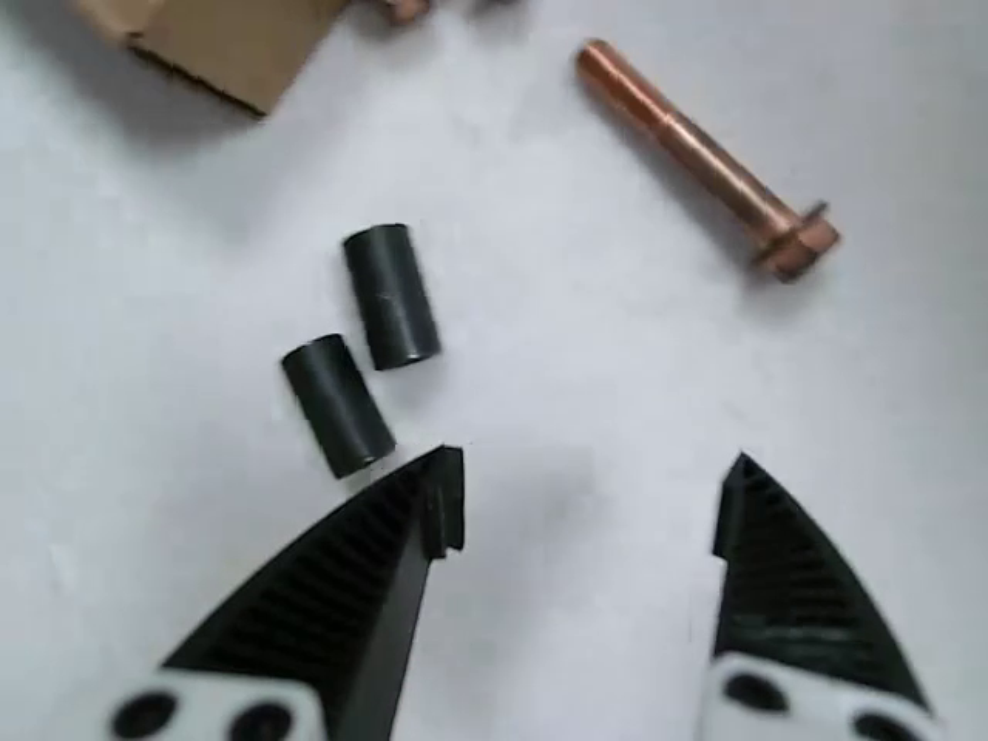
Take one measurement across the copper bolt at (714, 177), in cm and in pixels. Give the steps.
True size ~ 6.5 cm
Endpoints: (582, 80), (822, 256)
Size in pixels = sqrt((822 - 582)**2 + (256 - 80)**2) = 298 px
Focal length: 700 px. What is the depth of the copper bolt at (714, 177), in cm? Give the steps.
Depth = focal length * true size / size in pixels = 700 * 6.5 / 298 = 15.3 cm
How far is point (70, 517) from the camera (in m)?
0.206
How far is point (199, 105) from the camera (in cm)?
18.3
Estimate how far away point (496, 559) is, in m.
0.177
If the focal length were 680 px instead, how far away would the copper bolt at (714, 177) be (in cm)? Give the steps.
Depth = focal length * true size / size in pixels = 680 * 6.5 / 298 = 14.8 cm
